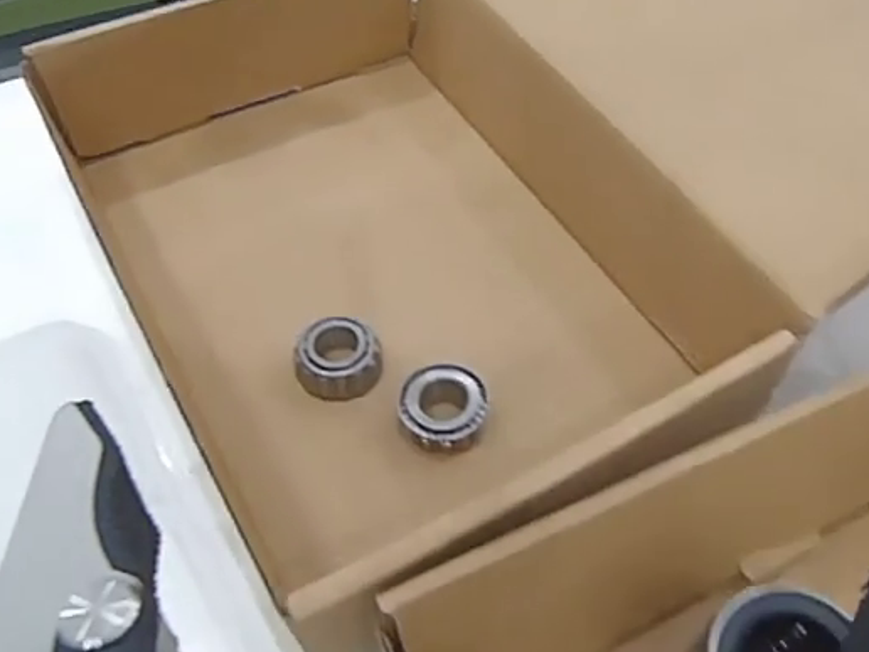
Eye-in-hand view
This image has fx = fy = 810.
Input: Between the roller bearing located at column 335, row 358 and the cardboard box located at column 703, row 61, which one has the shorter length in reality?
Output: The roller bearing
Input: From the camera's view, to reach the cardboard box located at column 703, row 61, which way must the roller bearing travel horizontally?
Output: Right
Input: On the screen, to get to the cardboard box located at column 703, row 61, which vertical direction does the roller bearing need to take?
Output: Up
